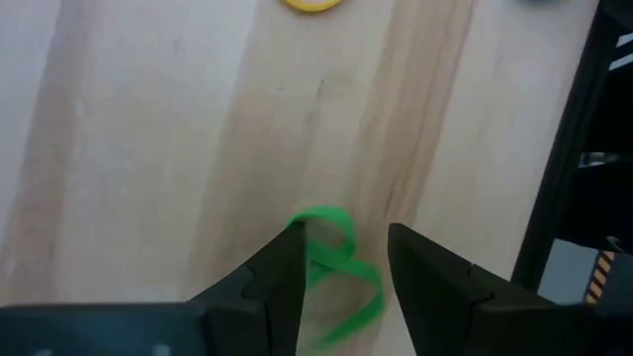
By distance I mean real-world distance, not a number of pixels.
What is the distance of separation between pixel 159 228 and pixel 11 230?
35 mm

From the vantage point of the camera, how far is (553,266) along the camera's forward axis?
0.508 ft

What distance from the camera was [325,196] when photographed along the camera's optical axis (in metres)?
0.112

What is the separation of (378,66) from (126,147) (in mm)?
84

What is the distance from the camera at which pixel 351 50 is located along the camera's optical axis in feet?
0.352

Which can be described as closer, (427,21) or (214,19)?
(214,19)

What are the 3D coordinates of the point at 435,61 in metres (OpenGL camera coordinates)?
(0.043, 0.044, -0.118)

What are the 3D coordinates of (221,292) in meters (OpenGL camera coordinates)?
(-0.019, -0.021, -0.062)

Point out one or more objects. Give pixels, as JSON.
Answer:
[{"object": "thin green rubber band", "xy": [355, 267]}]

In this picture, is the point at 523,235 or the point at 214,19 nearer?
the point at 214,19

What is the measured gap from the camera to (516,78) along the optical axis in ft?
0.433

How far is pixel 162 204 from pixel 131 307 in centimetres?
6.5

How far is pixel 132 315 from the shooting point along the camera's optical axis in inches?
1.38

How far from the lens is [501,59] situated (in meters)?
0.128

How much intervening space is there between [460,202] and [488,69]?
5.4 centimetres

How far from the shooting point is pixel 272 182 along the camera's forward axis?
105mm

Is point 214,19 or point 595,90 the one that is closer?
point 214,19

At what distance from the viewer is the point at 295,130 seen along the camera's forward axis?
0.105 m
